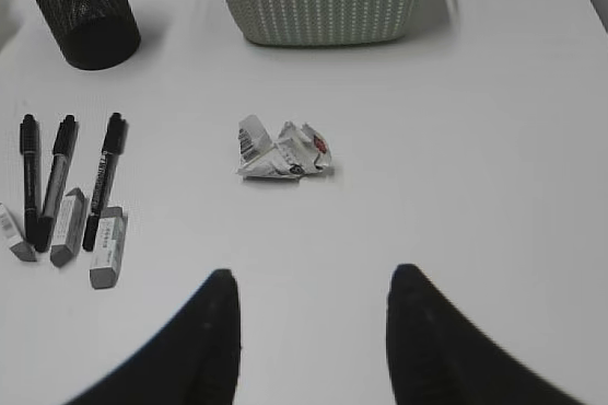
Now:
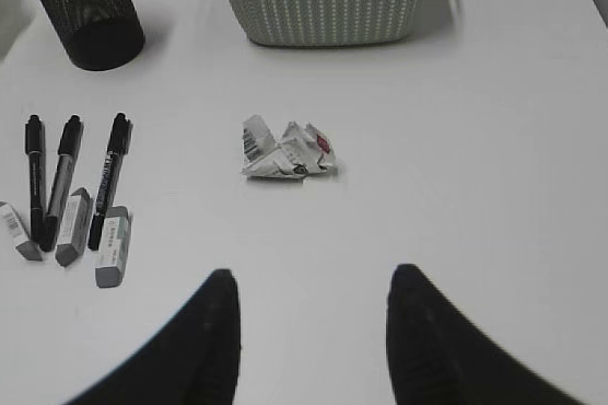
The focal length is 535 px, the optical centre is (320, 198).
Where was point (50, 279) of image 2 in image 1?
[45, 280]
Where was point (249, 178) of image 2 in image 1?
[245, 179]
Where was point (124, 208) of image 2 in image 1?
[119, 208]
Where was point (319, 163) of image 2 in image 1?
[316, 163]
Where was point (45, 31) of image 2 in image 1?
[36, 33]
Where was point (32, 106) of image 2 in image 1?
[26, 106]
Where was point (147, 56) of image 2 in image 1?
[142, 55]
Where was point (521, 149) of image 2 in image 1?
[518, 149]
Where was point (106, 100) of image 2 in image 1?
[102, 99]
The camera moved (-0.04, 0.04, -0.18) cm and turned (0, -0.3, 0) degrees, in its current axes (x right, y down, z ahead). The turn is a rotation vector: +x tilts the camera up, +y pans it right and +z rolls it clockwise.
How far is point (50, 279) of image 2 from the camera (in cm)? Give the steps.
Same point in image 1: (45, 280)
Lens distortion: small
With the camera's turn undone = (45, 280) rotated by (0, 0.3, 0) degrees = (49, 280)
Shift in x = 49 − 50 = -1 px, too small to triangulate
Estimated depth ≈ 37.7 cm
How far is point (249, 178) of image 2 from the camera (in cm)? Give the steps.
Same point in image 1: (245, 179)
Lens distortion: small
With the camera's turn undone = (245, 179) rotated by (0, 0.3, 0) degrees = (248, 179)
Shift in x = 248 − 249 = -1 px, too small to triangulate
Estimated depth ≈ 42.0 cm
